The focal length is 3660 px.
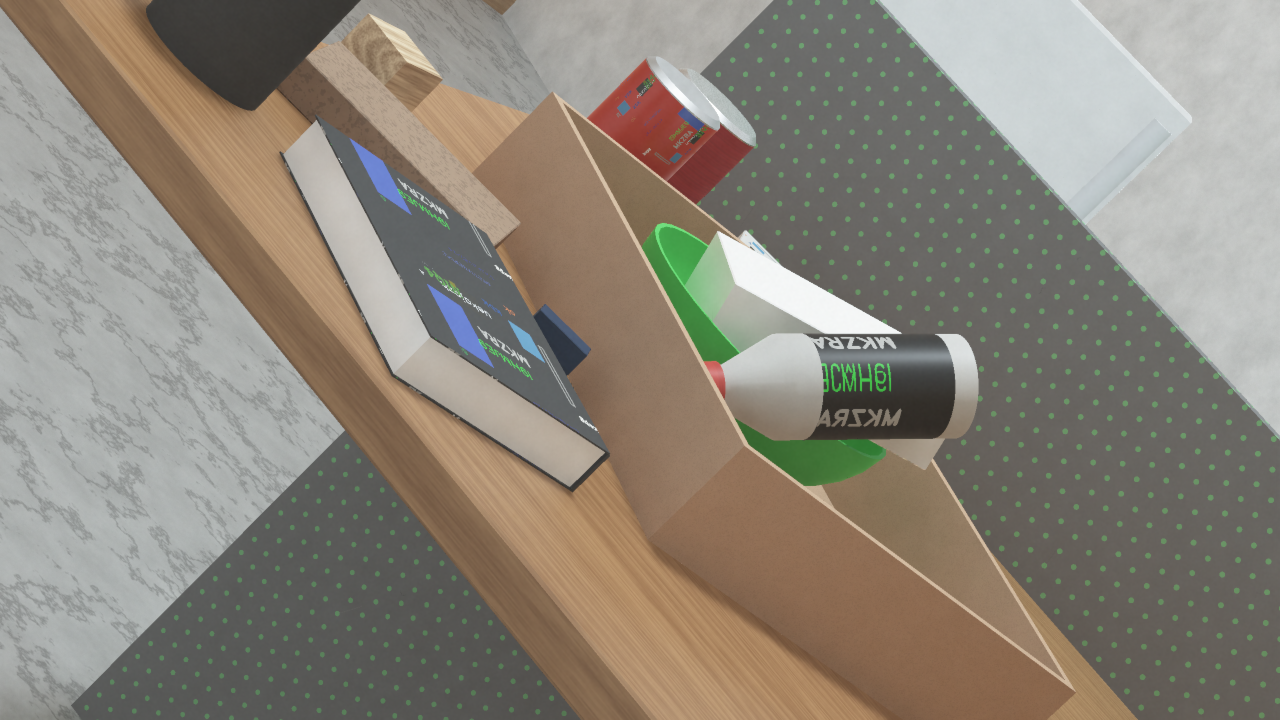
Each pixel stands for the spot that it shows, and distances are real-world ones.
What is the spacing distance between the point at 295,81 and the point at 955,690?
20.35 inches

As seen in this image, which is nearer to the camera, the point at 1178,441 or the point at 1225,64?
the point at 1178,441

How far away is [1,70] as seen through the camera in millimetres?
4007

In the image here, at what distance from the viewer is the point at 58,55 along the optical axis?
6.275ft

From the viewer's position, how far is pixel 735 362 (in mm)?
2092

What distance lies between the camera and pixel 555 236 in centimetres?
220.6

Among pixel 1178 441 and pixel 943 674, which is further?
pixel 1178 441

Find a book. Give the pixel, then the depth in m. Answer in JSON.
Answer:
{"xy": [443, 306], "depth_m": 1.908}

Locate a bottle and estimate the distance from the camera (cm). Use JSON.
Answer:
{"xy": [852, 386], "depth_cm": 209.3}

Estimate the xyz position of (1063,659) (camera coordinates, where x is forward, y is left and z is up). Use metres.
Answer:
(2.572, -0.297, -0.210)

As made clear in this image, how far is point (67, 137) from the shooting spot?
4.01 m

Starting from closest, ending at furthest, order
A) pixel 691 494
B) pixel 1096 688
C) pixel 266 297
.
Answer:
pixel 266 297 < pixel 691 494 < pixel 1096 688

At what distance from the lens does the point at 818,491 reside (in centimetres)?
237.1

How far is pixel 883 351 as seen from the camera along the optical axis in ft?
6.92

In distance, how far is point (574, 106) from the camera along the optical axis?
6107mm

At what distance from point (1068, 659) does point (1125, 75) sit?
182.1cm

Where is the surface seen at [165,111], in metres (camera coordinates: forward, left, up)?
(1.903, 0.246, 0.129)

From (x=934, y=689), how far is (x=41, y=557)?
3.933 feet

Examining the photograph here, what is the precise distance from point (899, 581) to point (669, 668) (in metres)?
0.25
